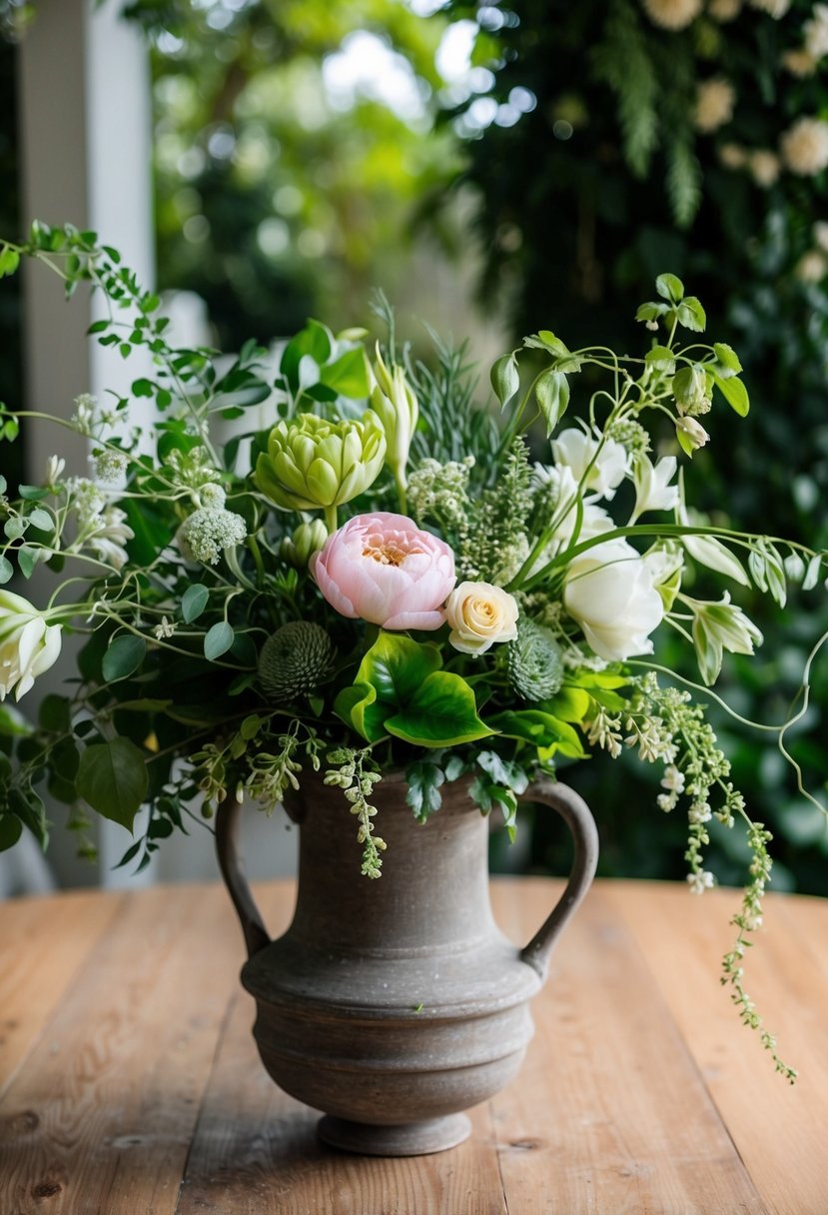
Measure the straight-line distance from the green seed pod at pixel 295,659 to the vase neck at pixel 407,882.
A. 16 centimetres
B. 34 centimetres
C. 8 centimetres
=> A.
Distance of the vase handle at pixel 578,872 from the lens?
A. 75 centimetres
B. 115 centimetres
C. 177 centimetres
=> B.
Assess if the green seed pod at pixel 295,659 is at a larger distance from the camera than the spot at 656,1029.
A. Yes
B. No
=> B.
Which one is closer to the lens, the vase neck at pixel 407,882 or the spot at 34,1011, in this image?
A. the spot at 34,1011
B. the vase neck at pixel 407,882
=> B.
